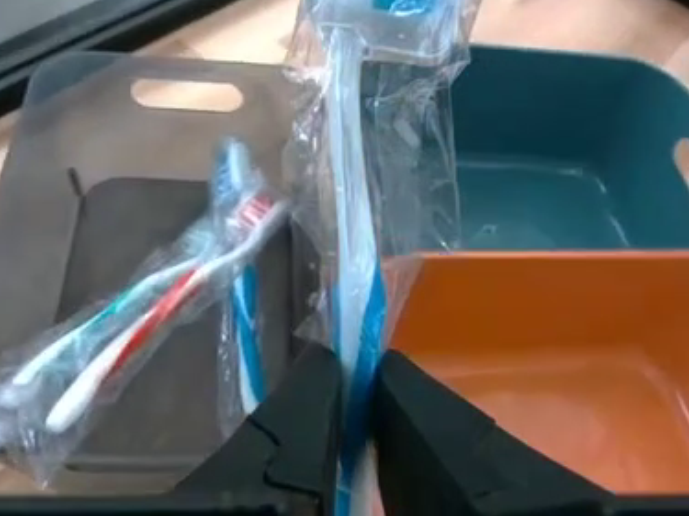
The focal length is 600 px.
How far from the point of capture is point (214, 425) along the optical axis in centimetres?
27.0

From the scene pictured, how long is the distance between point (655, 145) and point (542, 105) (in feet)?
0.223

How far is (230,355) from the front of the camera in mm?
281

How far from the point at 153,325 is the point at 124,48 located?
0.861 feet

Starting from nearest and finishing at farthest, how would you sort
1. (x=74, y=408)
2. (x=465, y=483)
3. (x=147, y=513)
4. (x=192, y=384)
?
(x=147, y=513) → (x=465, y=483) → (x=74, y=408) → (x=192, y=384)

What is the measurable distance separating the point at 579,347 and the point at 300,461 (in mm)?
285

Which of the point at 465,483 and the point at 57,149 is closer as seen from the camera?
the point at 465,483

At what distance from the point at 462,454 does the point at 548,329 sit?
0.820ft

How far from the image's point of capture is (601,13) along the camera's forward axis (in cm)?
53.5

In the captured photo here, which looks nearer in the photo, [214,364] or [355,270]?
[355,270]

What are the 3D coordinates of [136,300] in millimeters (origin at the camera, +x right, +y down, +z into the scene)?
(-86, 18, 241)

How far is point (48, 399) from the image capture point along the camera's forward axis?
19.1 centimetres

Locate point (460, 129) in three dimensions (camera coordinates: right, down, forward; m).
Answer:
(0.071, -0.080, 0.379)

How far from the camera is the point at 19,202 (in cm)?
27.2

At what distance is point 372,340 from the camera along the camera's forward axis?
0.330ft

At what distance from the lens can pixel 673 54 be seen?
1.695 ft

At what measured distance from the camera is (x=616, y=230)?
38.7 cm

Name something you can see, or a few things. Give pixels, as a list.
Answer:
- clear grey tray (101, 208)
